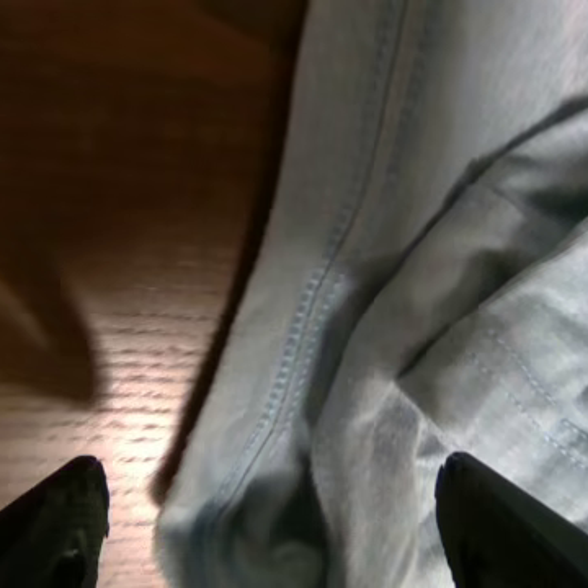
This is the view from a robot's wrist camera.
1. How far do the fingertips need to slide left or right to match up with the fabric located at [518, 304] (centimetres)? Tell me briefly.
5.4 cm to the right or so.
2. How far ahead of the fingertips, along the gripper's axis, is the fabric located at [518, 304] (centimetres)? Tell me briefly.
Something like 3.1 cm.
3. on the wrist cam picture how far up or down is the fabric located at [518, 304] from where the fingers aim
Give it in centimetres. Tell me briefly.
Go 2.0 cm up.
